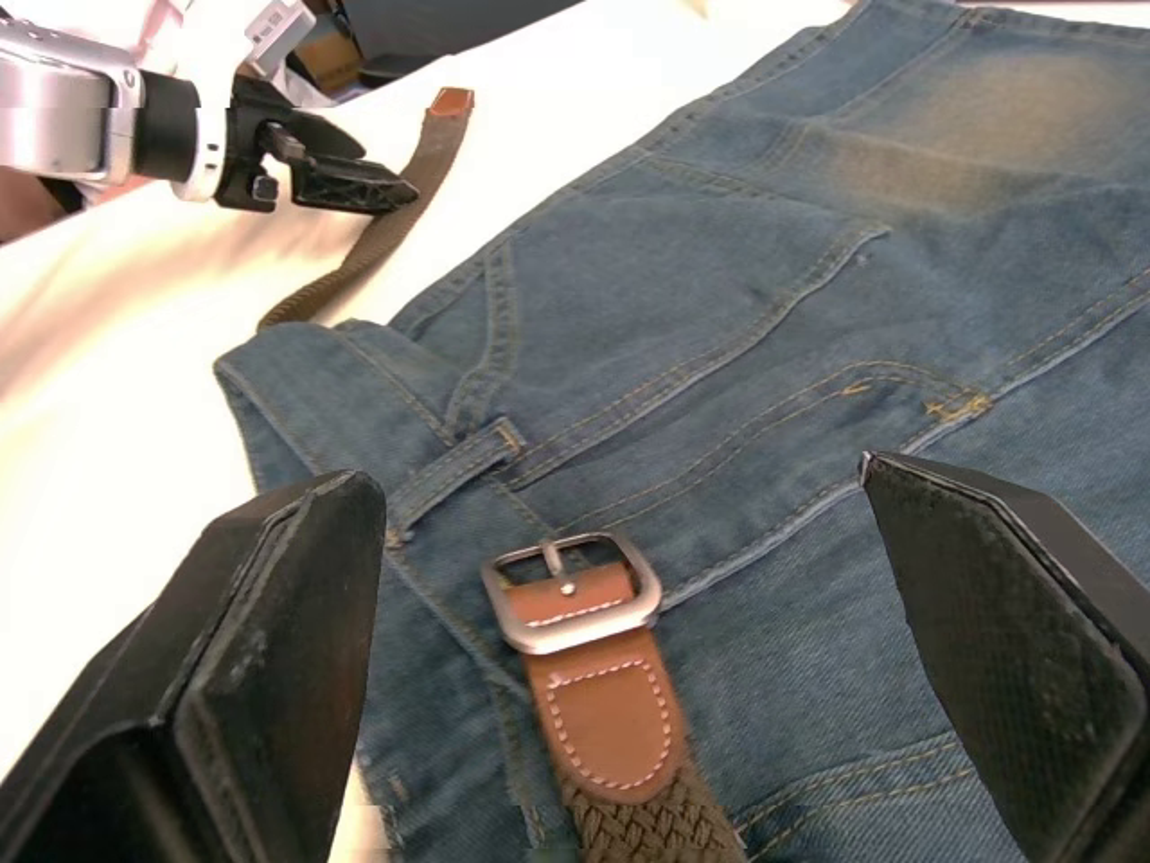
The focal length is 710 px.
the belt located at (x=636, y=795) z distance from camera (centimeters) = 15.7
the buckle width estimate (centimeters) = 4.5
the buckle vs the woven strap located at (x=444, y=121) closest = buckle
